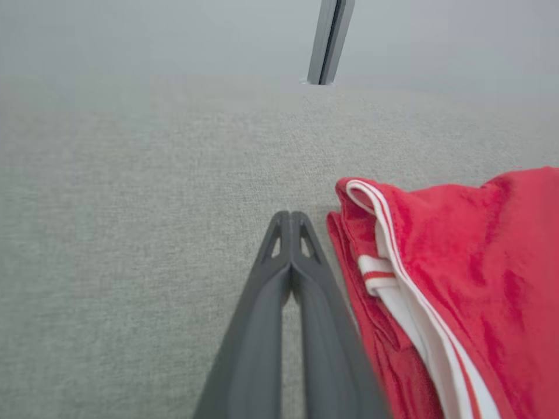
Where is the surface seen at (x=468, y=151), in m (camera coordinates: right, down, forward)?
(0.178, -0.055, 0.253)

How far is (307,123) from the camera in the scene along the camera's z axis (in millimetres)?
259

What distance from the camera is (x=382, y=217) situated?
13.3 centimetres

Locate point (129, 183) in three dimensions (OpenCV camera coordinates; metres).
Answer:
(-0.096, -0.017, 0.187)

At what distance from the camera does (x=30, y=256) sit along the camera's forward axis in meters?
0.15

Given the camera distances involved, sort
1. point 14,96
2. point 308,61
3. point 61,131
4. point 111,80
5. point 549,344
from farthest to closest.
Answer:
1. point 308,61
2. point 111,80
3. point 14,96
4. point 61,131
5. point 549,344

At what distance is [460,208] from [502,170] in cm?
13.2

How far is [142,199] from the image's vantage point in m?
0.18

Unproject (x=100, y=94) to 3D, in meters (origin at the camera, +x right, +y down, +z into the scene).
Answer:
(-0.168, -0.108, 0.269)

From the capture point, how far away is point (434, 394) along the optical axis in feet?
0.35

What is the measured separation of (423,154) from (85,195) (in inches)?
10.02

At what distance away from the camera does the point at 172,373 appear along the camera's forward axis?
11.9cm

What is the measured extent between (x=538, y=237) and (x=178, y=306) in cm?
18.6

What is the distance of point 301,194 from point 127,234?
0.11 metres

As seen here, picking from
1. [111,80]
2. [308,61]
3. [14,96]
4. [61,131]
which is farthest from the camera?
[308,61]

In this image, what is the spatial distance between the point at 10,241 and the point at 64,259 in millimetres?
33

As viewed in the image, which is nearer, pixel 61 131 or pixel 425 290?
pixel 425 290

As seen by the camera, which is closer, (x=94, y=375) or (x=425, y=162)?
(x=94, y=375)

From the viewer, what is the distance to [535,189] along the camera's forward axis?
0.16m

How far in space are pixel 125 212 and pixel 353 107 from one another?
0.781 ft

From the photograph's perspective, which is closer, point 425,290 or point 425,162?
point 425,290

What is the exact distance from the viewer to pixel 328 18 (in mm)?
535

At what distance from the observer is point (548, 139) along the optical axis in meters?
0.30
